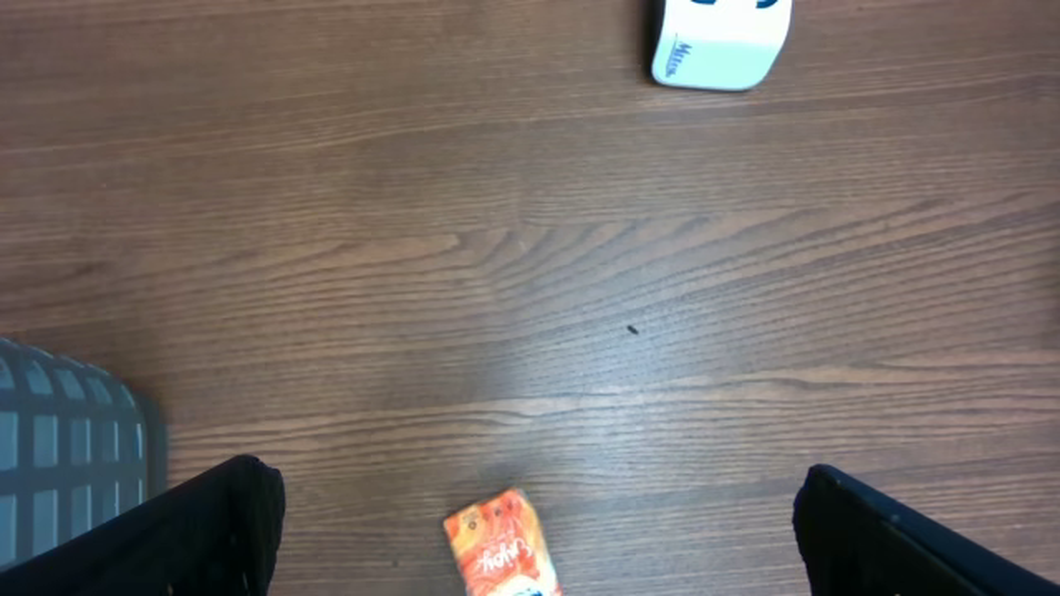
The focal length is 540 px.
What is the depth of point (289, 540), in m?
0.343
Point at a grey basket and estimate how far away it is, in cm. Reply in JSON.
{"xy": [83, 431], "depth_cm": 26.1}
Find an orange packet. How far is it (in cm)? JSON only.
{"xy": [494, 532], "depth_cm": 32.1}
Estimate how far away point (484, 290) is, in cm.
38.6
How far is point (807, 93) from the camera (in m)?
0.434
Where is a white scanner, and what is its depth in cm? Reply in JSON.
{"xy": [722, 35], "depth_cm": 38.1}
